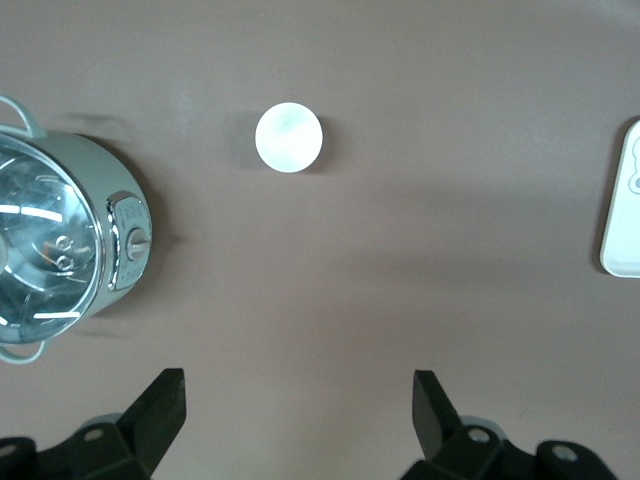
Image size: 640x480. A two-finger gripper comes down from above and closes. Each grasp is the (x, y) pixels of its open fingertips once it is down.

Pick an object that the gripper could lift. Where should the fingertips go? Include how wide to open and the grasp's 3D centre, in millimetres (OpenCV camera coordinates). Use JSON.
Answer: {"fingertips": [[277, 172], [306, 104]], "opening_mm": 90, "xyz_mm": [-39, -130, 479]}

